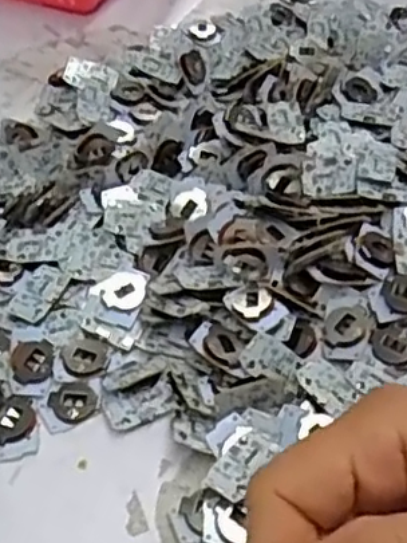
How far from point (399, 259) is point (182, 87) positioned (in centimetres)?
17.5

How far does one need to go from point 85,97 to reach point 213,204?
0.379ft

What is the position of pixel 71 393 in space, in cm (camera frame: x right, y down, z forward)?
(-5.6, 5.2, 33.0)

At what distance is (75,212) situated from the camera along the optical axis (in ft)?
1.262

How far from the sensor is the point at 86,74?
0.441 meters

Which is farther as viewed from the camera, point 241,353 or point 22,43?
point 22,43

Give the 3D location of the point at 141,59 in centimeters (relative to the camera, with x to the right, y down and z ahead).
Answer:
(-3.7, -12.6, 45.1)

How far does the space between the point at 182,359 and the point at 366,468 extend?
0.453 ft

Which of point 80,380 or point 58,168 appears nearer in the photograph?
point 80,380

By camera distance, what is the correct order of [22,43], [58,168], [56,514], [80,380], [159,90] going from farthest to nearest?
[22,43], [159,90], [58,168], [80,380], [56,514]

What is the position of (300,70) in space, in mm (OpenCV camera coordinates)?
(57, -117, 441)

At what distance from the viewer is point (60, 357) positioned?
0.338 meters

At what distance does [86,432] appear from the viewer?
1.056 ft

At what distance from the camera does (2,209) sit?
0.384 meters

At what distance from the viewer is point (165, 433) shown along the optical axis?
32.3 centimetres

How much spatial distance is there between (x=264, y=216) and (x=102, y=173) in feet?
0.287

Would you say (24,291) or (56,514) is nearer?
(56,514)

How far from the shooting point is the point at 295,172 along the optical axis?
374 millimetres

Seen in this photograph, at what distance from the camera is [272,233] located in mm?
364

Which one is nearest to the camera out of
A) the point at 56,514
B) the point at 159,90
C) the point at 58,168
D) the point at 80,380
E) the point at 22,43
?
the point at 56,514

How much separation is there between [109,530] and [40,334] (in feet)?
0.294

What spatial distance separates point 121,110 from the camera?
433 mm

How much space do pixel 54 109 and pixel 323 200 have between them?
17.3cm
